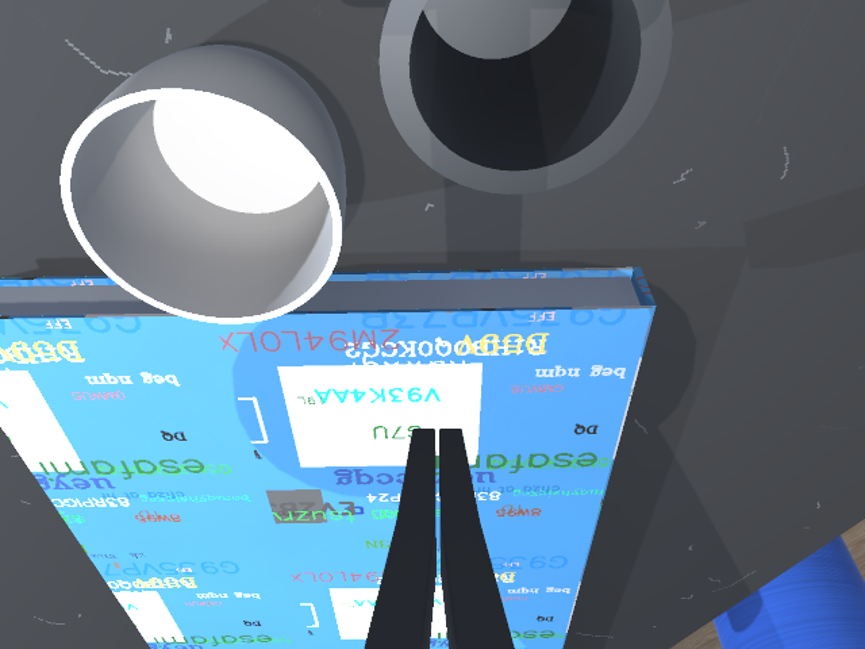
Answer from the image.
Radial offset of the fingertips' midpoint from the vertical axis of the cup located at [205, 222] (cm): 6.0 centimeters
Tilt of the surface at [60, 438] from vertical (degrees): 90 degrees
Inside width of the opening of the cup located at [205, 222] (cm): 4.2 centimeters
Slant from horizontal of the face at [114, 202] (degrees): 86 degrees
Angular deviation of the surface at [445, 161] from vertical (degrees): 90 degrees
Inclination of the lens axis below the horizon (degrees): 49 degrees
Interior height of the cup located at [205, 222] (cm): 3.0 centimeters
